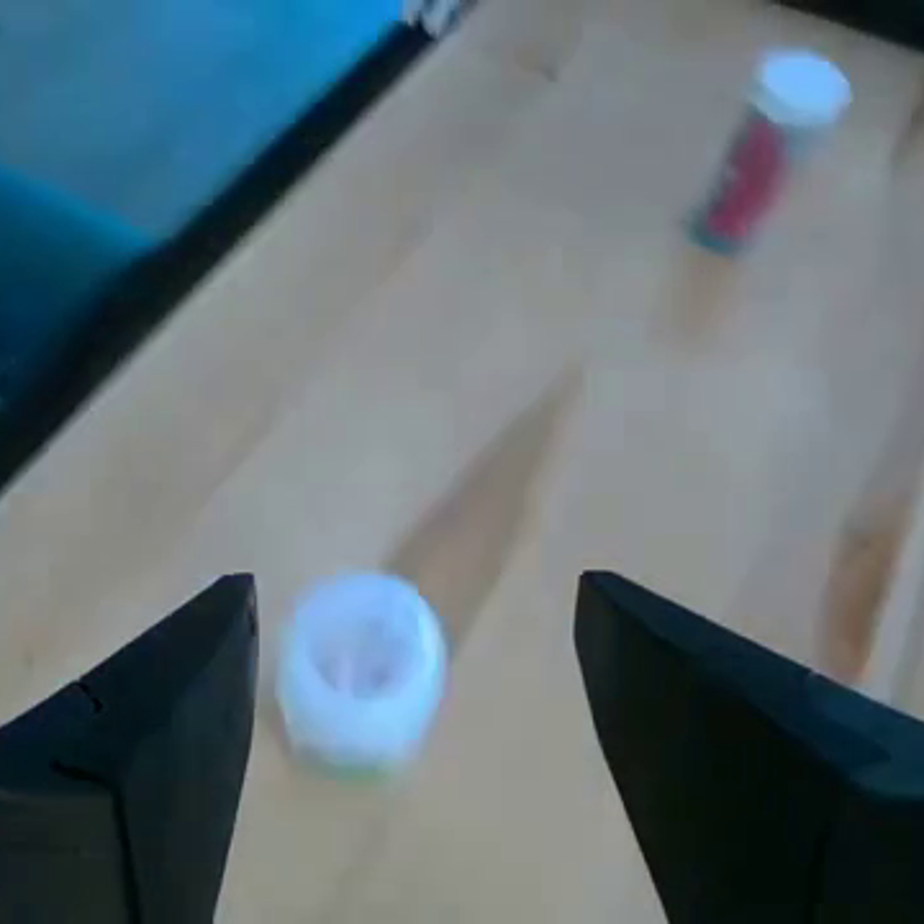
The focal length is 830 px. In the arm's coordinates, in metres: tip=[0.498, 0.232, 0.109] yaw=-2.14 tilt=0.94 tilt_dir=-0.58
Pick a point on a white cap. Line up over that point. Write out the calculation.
White cap: pixel (802, 98)
Where the gripper would land: (384, 787)
Offset right in the image: about 0.123 m
Offset up in the image: about 0.182 m
Image right, in the arm's axes = (cos(yaw), sin(yaw)) = (cos(-2.14), sin(-2.14)) = (-0.539, -0.842)
Image up, in the arm's axes = (-sin(yaw), cos(yaw)) = (0.842, -0.539)
Move = offset right * image right + offset up * image up = 0.123 * (-0.539, -0.842) + 0.182 * (0.842, -0.539) = (0.087, -0.202) m
Target = tip + move = (0.498, 0.232) + (0.087, -0.202) = (0.585, 0.030) m
Distance to move = sqrt(0.087^2 + (-0.202)^2) = 0.220 m
Already lined up (within 0.02 m)? 0.220 >= 0.02, so no
